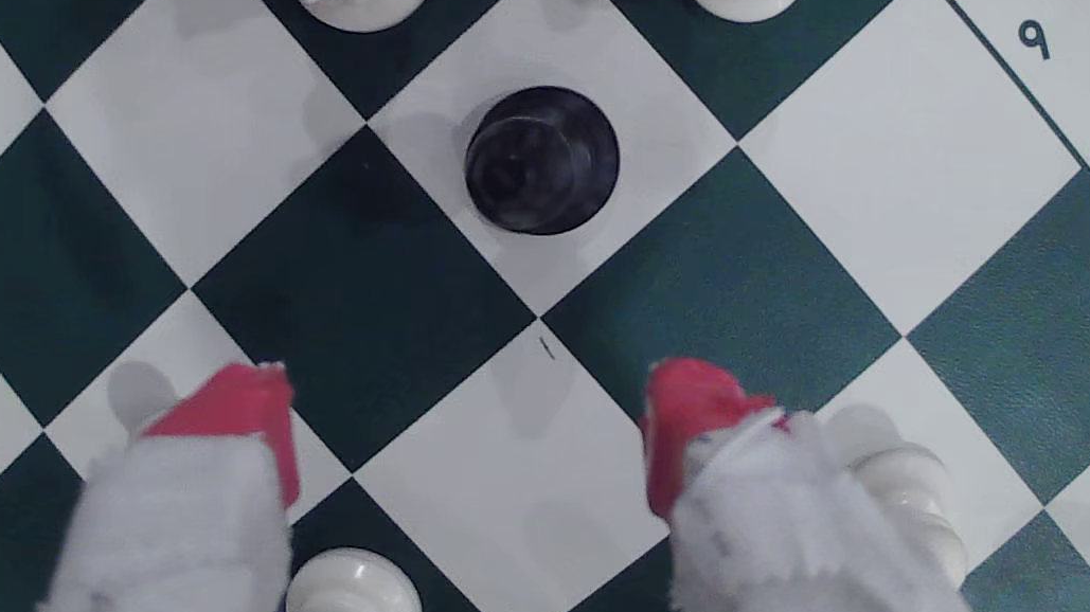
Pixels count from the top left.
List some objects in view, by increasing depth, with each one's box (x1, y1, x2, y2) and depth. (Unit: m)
black chess piece: [465, 87, 620, 235]; 0.151 m
white chess piece: [851, 445, 968, 588]; 0.174 m

